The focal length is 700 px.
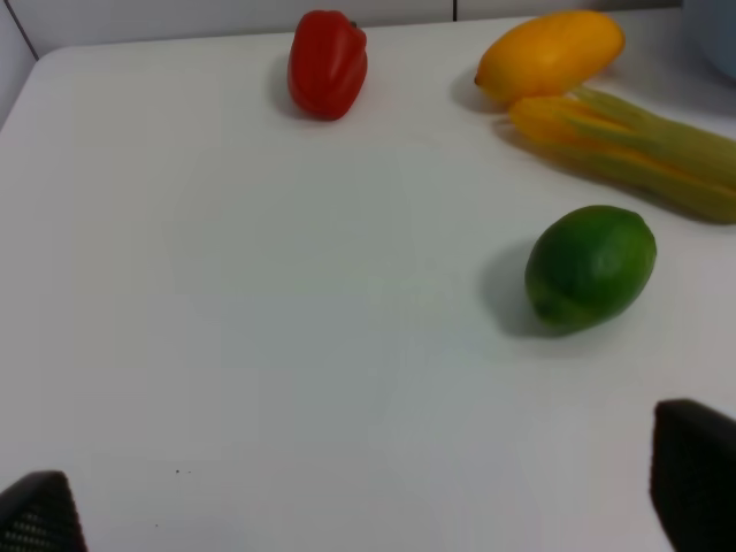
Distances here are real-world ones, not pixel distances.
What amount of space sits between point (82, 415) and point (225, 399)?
84mm

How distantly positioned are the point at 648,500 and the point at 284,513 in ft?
0.615

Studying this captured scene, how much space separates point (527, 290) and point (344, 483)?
6.10 inches

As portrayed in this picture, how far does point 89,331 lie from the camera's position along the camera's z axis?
1.476 feet

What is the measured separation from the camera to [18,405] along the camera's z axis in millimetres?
419

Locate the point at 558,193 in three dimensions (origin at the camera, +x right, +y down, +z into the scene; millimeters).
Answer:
(131, -62, 500)

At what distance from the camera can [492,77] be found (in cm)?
52.8

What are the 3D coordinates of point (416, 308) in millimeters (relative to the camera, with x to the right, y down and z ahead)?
(27, 18, 445)

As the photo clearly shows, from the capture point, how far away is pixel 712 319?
42.6 centimetres

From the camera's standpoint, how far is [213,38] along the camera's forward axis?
65.0 cm

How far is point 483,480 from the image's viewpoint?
1.222 feet

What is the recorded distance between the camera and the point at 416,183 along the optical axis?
51.6 cm

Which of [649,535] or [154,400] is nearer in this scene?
[649,535]

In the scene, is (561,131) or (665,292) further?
(561,131)

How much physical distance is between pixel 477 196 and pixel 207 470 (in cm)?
26.3

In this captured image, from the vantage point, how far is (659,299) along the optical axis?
43.7cm

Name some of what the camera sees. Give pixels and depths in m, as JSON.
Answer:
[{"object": "mango", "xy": [551, 54], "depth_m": 0.516}]

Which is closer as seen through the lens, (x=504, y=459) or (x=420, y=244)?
(x=504, y=459)
